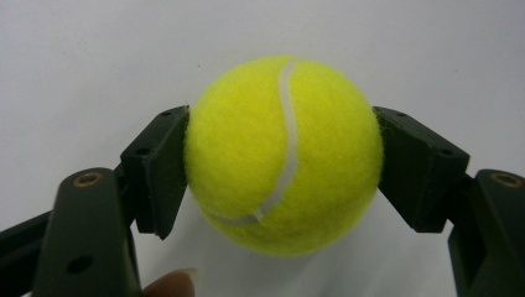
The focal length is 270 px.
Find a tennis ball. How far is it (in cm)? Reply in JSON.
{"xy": [282, 149], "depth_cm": 7.9}
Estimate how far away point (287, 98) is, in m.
0.082
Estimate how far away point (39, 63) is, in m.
0.141
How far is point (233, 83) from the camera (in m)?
0.089
